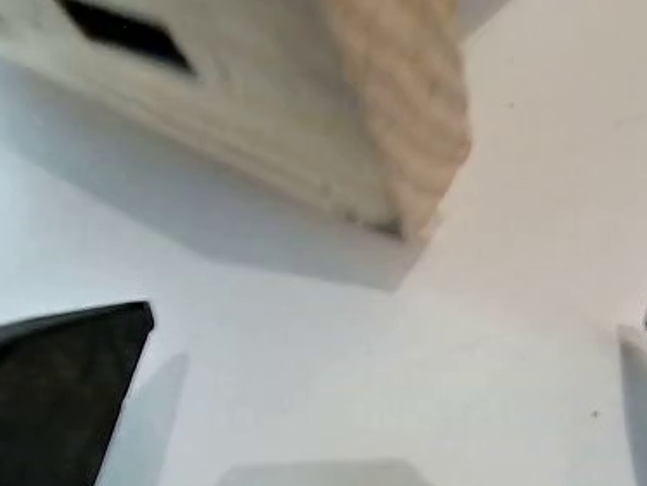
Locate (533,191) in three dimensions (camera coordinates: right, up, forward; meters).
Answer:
(0.048, 0.012, 0.118)

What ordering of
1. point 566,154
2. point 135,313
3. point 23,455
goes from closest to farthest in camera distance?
point 23,455 → point 135,313 → point 566,154

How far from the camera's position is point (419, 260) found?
0.117 metres

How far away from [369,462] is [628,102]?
10.3 cm

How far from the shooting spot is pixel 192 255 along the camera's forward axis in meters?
0.139

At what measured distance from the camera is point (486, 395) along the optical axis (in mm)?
94

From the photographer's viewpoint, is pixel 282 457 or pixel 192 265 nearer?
pixel 282 457

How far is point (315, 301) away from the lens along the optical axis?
119 mm

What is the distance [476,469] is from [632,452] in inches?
1.05

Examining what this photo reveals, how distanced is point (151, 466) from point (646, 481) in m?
0.093

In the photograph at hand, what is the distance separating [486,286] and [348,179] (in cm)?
3.7

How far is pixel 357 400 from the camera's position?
102mm

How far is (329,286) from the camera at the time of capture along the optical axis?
121 mm

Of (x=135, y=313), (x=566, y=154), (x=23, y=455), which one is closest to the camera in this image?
(x=23, y=455)

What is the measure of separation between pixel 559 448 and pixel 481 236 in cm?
4.8

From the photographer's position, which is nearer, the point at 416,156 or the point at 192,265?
the point at 416,156

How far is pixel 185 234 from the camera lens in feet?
0.472

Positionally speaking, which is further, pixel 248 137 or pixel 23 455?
pixel 248 137

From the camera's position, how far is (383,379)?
0.337 ft

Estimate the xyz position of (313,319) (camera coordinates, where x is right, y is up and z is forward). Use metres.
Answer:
(-0.002, -0.017, 0.117)

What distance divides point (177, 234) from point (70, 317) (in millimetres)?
62

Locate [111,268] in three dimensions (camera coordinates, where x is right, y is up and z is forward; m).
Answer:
(-0.055, -0.007, 0.145)

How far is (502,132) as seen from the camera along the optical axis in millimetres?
130
